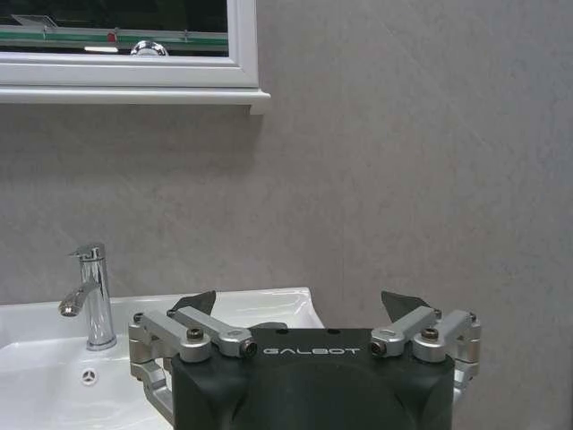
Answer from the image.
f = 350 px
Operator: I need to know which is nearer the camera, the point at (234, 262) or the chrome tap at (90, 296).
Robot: the chrome tap at (90, 296)
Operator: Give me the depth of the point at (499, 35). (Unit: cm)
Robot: about 77.2 cm
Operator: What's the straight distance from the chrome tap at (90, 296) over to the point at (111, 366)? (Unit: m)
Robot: about 0.128 m
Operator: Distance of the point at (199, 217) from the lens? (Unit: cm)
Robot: about 71.7 cm
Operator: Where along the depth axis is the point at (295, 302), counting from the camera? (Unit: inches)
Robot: about 28.4 in
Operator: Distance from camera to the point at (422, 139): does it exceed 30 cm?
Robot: yep
